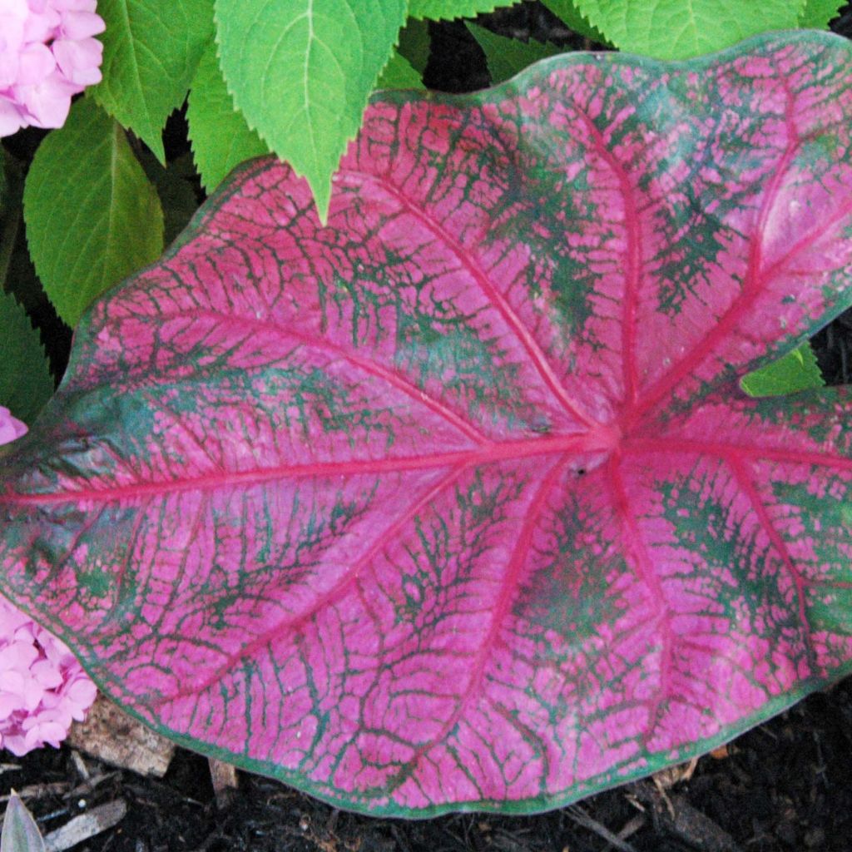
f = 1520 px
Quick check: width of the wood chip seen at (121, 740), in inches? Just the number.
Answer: 0.8
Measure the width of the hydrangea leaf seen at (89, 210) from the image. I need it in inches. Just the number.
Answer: 2.0
